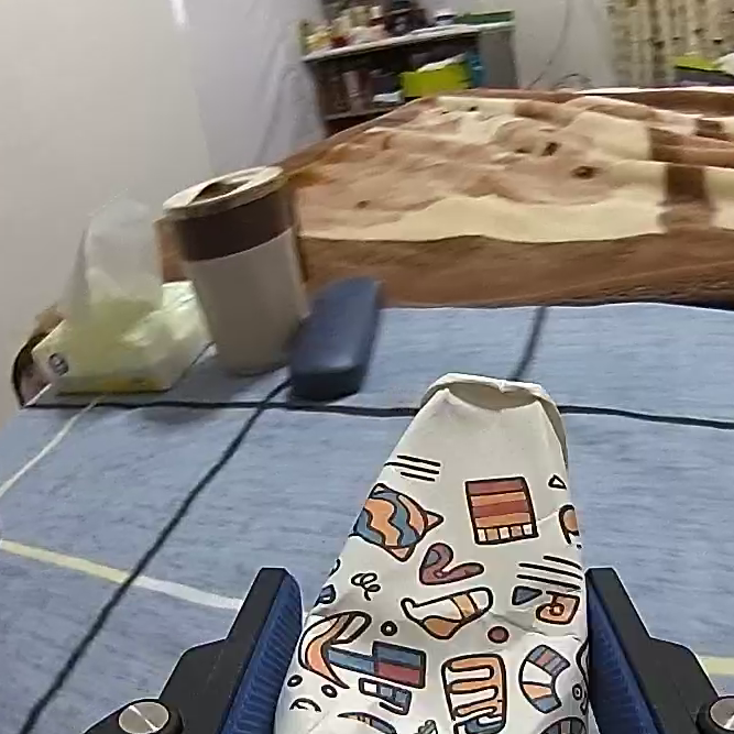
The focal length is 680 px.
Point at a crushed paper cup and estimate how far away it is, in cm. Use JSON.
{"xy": [457, 626], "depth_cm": 10.3}
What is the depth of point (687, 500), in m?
0.29
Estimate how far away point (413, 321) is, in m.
0.50
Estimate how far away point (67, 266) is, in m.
1.45
